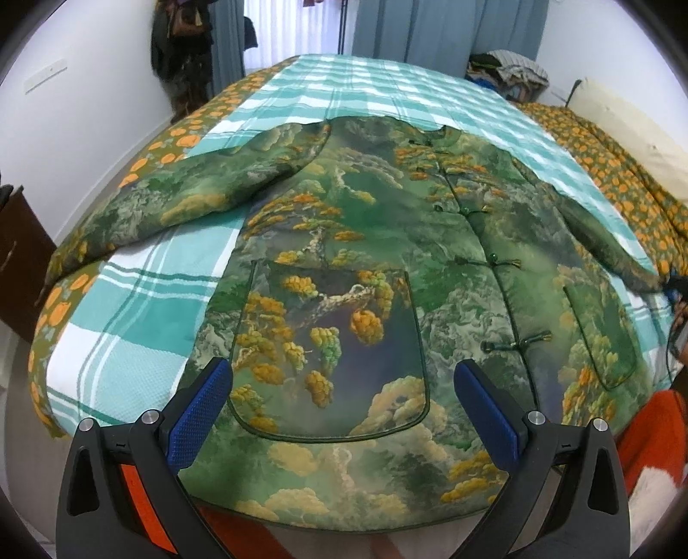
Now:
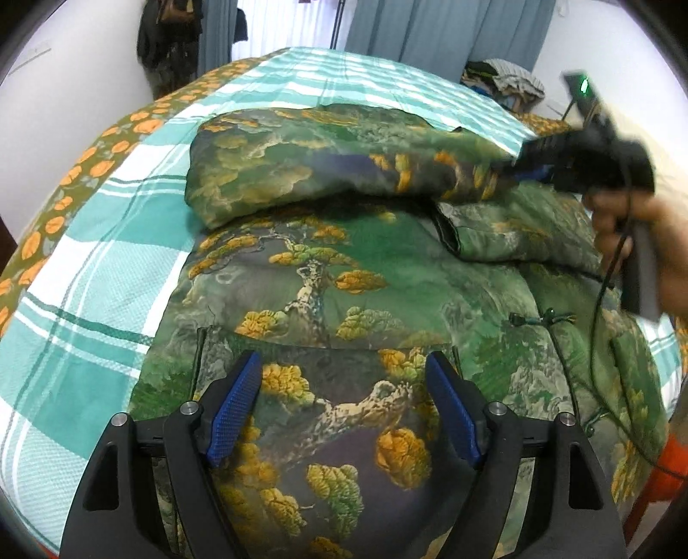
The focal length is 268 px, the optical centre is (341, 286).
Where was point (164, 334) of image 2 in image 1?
[230, 268]
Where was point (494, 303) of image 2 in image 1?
[442, 250]
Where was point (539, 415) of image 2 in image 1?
[472, 321]
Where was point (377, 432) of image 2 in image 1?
[352, 311]
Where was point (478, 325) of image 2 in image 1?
[427, 261]
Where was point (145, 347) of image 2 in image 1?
[214, 283]
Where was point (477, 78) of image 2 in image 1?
[482, 70]
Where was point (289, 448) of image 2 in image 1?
[302, 320]
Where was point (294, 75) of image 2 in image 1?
[305, 87]
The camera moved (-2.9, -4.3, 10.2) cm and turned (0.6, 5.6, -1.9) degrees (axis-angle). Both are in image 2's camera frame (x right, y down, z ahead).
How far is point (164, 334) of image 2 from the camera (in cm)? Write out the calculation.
In image 1: (230, 268)
Lens distortion: too large to triangulate
Depth by eye ≈ 12.0 cm
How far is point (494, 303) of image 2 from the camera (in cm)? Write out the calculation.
In image 1: (442, 250)
Lens distortion: too large to triangulate
Depth by eye ≈ 16.9 cm
